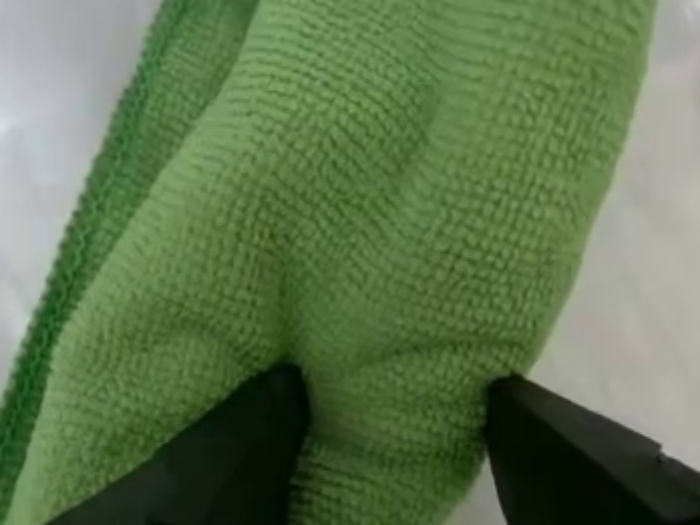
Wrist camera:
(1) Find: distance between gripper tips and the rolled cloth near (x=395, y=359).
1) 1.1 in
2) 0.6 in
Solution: 2)
